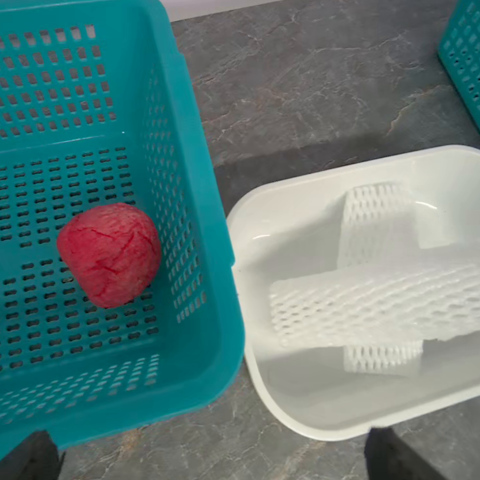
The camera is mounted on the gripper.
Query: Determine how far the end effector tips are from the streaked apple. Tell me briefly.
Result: Around 14.7 cm, I'd say.
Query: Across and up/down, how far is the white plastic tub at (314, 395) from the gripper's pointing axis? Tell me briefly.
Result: Shift 8.9 cm to the right and 11.9 cm down.
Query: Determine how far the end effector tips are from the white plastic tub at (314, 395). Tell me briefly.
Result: Around 19.6 cm, I'd say.
